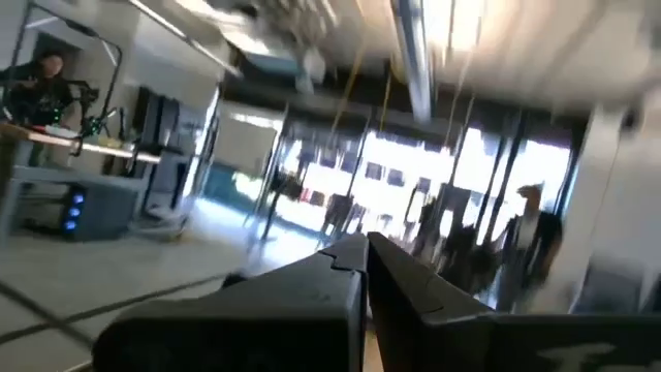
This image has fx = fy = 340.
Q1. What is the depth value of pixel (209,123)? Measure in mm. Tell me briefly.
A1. From the viewpoint of this photo, pixel (209,123) is 4473 millimetres away.

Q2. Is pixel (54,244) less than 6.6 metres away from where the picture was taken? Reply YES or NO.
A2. YES

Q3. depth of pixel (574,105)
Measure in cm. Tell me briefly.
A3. In camera coordinates, pixel (574,105) has a depth of 348.1 centimetres.

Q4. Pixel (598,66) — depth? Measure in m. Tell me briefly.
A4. Pixel (598,66) has a depth from the camera of 2.915 metres.

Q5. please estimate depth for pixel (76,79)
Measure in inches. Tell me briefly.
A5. In camera coordinates, pixel (76,79) has a depth of 134.8 inches.

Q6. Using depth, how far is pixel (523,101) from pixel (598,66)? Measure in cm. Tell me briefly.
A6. The estimated distance from pixel (598,66) to pixel (523,101) is 81.1 centimetres.

